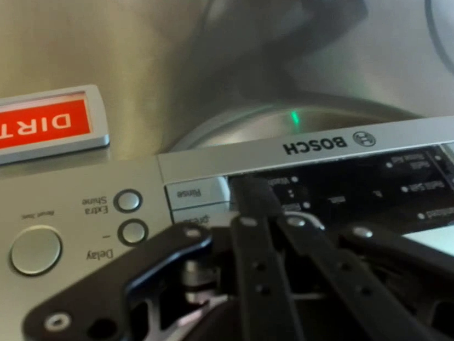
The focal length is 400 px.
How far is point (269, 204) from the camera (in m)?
0.144
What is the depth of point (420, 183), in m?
0.200
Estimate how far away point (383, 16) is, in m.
0.367
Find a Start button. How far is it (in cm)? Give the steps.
Position in the image: (36, 250)
Edge pixels: (10, 250), (62, 250)
Size in the image = 62 - 10 = 52 px
Physical size ≈ 2.2 cm
Depth = focal length * physical size / size in the image = 400 * 2.2 / 52 = 16.9 cm
